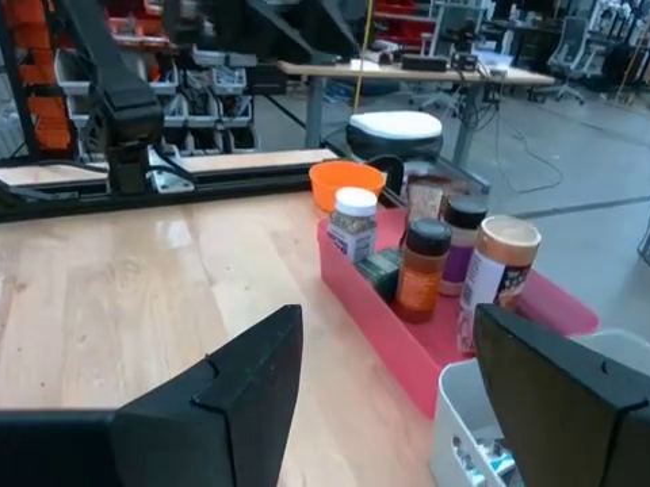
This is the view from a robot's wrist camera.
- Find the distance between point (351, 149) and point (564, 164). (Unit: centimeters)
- 245.3 cm.
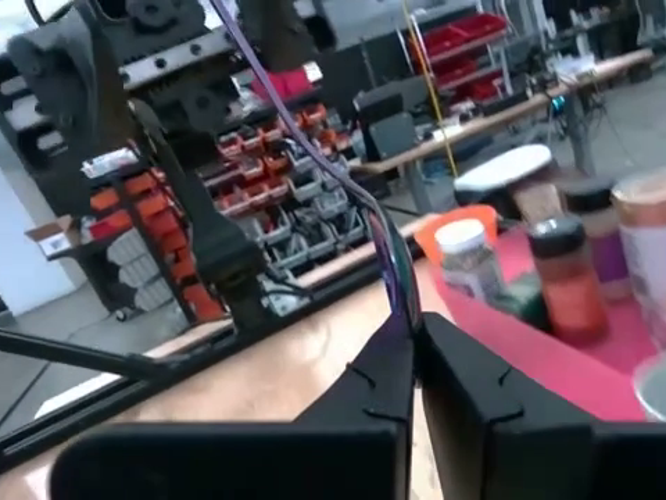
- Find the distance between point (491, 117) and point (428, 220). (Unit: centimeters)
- 182.0 cm.
